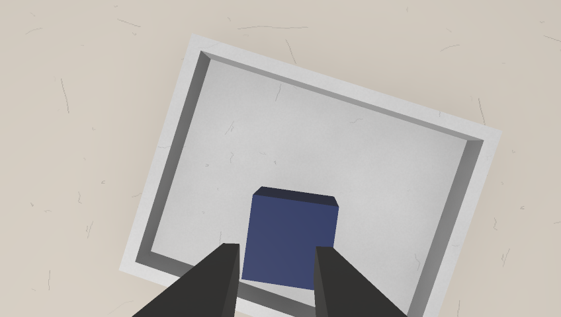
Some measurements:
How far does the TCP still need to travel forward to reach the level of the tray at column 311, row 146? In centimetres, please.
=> 8.4 centimetres forward.
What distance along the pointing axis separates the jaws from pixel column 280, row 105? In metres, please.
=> About 0.091 metres.
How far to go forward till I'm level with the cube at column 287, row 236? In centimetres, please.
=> Close to 4.4 centimetres.
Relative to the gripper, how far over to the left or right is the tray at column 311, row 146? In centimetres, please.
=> Should be 1.4 centimetres to the right.
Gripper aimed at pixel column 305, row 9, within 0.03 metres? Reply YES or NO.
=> NO
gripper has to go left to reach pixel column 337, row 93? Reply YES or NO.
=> NO
